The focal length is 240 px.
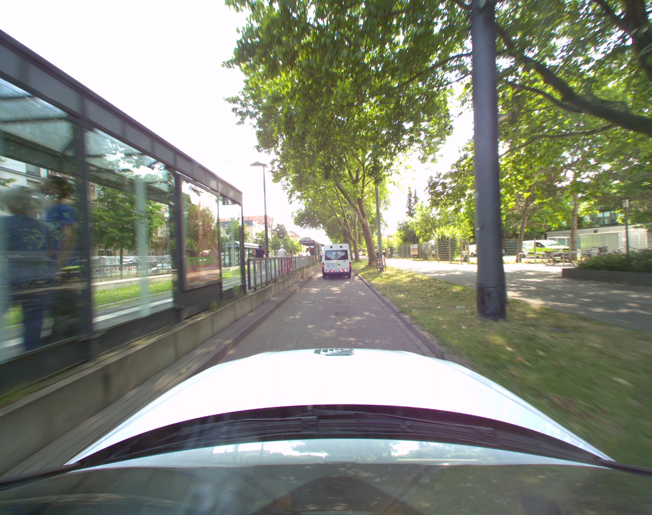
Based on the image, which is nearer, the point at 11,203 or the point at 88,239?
the point at 11,203

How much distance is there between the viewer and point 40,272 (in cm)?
222

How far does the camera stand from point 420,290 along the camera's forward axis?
8.86 metres

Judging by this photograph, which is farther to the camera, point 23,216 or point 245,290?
point 245,290

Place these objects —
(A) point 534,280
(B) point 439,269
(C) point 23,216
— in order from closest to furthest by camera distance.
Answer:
(C) point 23,216 → (A) point 534,280 → (B) point 439,269

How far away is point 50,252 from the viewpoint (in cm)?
229

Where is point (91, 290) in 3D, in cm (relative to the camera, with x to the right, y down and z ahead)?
(-247, 35, 252)

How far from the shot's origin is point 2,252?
2090mm

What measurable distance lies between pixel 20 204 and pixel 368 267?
1953 centimetres

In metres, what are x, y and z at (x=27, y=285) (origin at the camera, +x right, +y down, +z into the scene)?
(-2.53, 0.24, 2.04)

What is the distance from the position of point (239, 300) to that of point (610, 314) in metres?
7.29

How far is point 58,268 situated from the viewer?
2.37 metres

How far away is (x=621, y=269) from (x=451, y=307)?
6.06 metres

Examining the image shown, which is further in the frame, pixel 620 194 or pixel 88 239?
pixel 620 194

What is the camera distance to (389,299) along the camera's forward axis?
7.71 meters

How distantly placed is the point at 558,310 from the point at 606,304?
1.08 meters

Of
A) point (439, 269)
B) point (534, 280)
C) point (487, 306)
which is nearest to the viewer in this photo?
point (487, 306)

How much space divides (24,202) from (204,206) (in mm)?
2679

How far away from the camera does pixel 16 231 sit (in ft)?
6.37

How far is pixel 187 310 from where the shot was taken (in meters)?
4.03

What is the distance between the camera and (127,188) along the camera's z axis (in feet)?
16.7

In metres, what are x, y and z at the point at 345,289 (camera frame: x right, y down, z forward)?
(0.67, 1.47, 10.95)

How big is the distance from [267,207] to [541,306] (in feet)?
28.5
